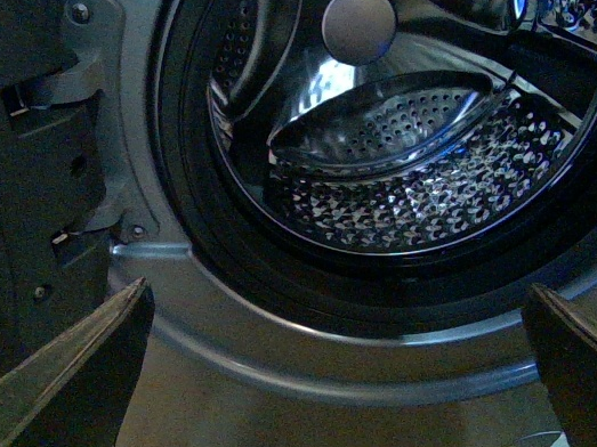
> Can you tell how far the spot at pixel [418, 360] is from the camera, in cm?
around 40.4 centimeters
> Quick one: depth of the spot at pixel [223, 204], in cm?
around 32.6 centimeters
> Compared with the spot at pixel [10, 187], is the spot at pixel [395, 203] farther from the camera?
yep
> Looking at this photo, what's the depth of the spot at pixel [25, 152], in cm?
around 21.1 centimeters
